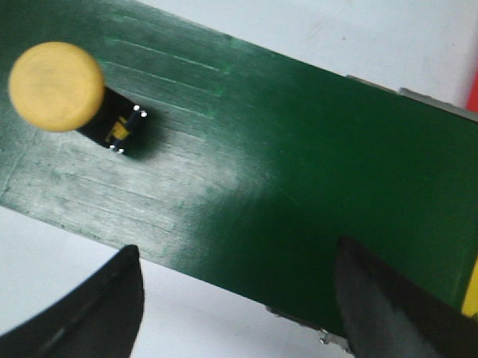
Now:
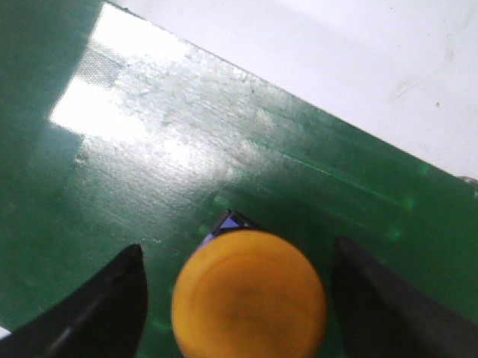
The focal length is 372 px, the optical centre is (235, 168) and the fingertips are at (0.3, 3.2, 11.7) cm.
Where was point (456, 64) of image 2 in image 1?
[354, 5]
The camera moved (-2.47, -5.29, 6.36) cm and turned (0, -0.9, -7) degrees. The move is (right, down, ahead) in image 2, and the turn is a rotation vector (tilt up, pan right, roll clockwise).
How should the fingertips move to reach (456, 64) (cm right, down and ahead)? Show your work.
In image 1: (354, 5)
Lens distortion: small
Without the rotation = (354, 5) rotated by (0, 0.9, 7) degrees = (380, 20)
Parallax in x = 380 − 456 = -76 px
Pixels from centre = 380 − 235 = 145 px
Depth = (focal length × move right − pixels from centre × move ahead) / parallax = (372 × (-2.47) − 145 × 6.36) / (-76) = (-918.84 − 922.2) / (-76) = -1841.04 / (-76) = 24.2 cm
Right of the camera ≈ 14.2 cm
Down from the camera ≈ -6.7 cm
From the fingertips = (right, down, depth) − fingertips = (14.2, -6.7, 24.2) − (0.3, 3.2, 11.7) = (13.9, -9.9, 12.5) cm
Between the fingers? no
